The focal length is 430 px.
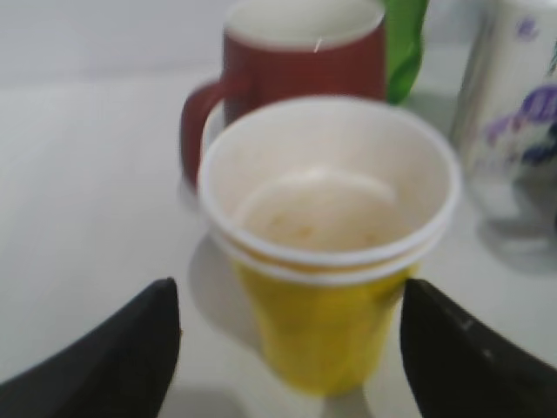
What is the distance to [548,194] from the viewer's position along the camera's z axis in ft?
0.73

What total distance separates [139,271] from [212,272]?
0.04 m

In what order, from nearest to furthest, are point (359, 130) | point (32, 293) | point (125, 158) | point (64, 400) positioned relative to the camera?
point (64, 400), point (359, 130), point (32, 293), point (125, 158)

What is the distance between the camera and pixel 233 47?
0.20m

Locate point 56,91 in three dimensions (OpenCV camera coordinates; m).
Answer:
(-0.179, -0.084, 0.348)

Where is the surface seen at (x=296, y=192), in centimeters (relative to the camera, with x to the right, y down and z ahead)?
(0.6, -0.1, 15.0)

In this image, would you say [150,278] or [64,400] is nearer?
[64,400]

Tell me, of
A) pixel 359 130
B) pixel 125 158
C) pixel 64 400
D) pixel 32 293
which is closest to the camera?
pixel 64 400

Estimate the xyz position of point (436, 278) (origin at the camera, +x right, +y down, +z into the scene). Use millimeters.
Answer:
(69, 36, 187)

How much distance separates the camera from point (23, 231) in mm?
226

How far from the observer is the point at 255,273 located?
0.370 ft

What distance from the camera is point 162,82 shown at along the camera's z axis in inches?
13.79

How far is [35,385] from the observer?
0.222 feet

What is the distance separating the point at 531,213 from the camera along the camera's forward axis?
0.700 ft

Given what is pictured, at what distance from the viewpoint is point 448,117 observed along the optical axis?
28.4 centimetres

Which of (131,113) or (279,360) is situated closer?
(279,360)

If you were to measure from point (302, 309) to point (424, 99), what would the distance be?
0.23m

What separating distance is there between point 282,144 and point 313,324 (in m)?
0.06

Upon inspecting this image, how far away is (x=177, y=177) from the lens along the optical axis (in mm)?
253

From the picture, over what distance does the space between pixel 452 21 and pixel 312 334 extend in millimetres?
338

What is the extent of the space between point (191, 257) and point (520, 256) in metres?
0.15

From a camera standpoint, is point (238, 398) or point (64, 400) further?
point (238, 398)
